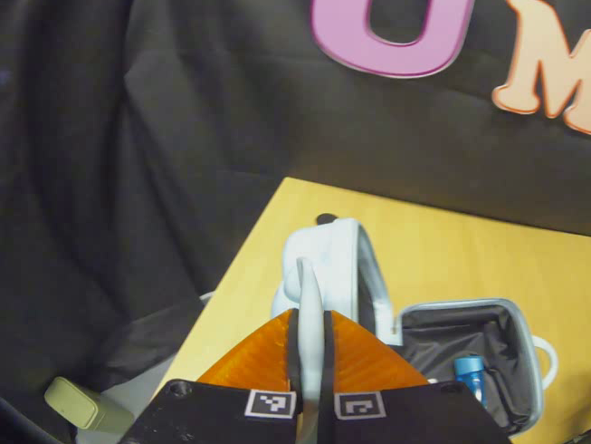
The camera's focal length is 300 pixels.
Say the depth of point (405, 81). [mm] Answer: Approx. 444 mm
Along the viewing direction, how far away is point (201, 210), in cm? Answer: Approx. 79.1 cm
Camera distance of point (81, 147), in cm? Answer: Approx. 45.2 cm
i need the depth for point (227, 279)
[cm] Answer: Approx. 48.1 cm
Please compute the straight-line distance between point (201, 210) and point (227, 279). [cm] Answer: Approx. 37.4 cm
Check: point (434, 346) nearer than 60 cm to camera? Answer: Yes
